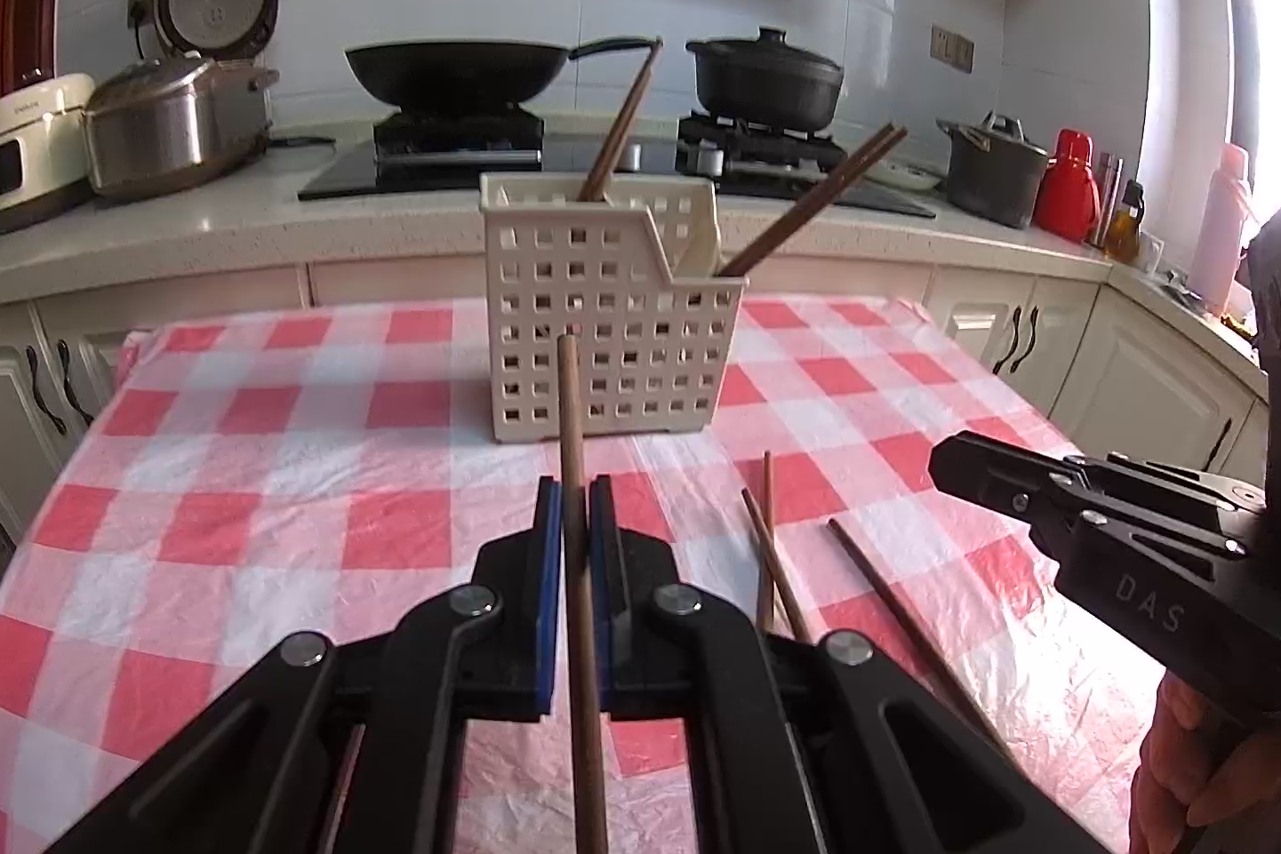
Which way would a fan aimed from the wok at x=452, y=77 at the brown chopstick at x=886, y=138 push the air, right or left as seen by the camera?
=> right
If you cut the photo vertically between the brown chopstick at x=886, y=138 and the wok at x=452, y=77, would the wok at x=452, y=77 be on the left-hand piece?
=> yes
